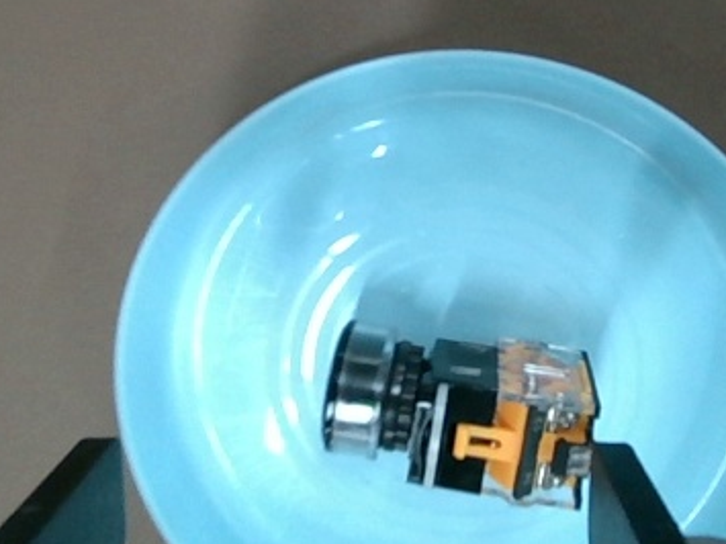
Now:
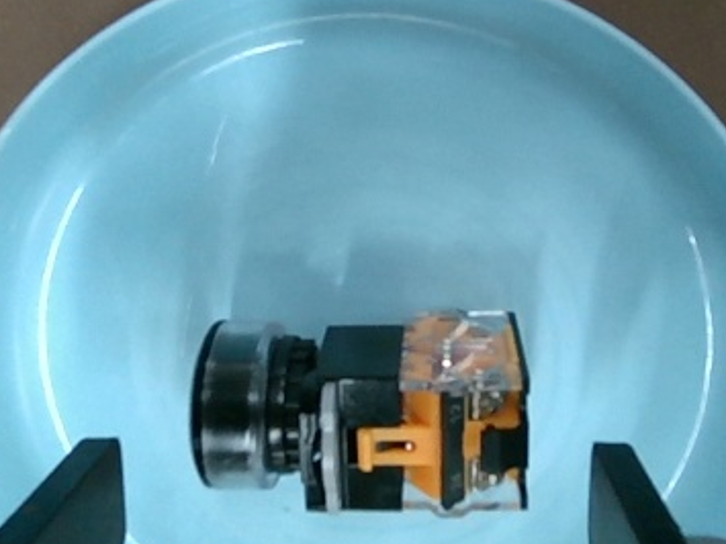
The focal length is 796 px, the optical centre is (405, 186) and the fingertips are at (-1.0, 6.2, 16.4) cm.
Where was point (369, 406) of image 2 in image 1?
[469, 407]
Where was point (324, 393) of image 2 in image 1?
[439, 390]
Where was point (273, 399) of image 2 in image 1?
[391, 390]
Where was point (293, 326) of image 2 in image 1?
[408, 334]
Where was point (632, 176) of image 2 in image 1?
[692, 246]
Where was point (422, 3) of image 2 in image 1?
[523, 87]
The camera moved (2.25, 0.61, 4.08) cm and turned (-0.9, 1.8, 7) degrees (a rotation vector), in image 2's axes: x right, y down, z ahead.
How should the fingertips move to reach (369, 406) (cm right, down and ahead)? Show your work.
Match in image 1: (469, 407)
Lens distortion: small
Corrected for the turn = (469, 407) rotated by (0.9, -1.8, -7) degrees = (469, 385)
Parallax in x = 469 - 369 = 100 px
Pixels from centre = 469 - 405 = 64 px
Depth = (focal length · move right - pixels from centre · move ahead) / parallax = (796 · 2.25 - 64 · 4.08) / 100 = (1791 - 261.12) / 100 = 1529.88 / 100 = 15.3 cm
Right of the camera = (x - centre x) · depth / focal length = (369 - 405) · 15.3 / 796 = -0.7 cm
Down from the camera = (y - centre y) · depth / focal length = (406 - 186) · 15.3 / 796 = 4.2 cm
Offset = (right, down, depth) - fingertips = (-0.7, 4.2, 15.3) - (-1.0, 6.2, 16.4) = (0.3, -2.0, -1.1) cm
Between the fingers? no
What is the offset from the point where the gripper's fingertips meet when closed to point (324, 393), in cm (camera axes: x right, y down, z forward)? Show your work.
Match in image 1: (439, 390)
Lens distortion: small
Corrected for the turn = (439, 390) rotated by (0.9, -1.8, -7) degrees = (438, 372)
Parallax in x = 438 - 324 = 114 px
Pixels from centre = 438 - 405 = 33 px
Depth = (focal length · move right - pixels from centre · move ahead) / parallax = (796 · 2.25 - 33 · 4.08) / 114 = (1791 - 134.64) / 114 = 1656.36 / 114 = 14.5 cm
Right of the camera = (x - centre x) · depth / focal length = (324 - 405) · 14.5 / 796 = -1.5 cm
Down from the camera = (y - centre y) · depth / focal length = (393 - 186) · 14.5 / 796 = 3.8 cm
Offset = (right, down, depth) - fingertips = (-1.5, 3.8, 14.5) - (-1.0, 6.2, 16.4) = (-0.5, -2.4, -1.9) cm
Between the fingers? no
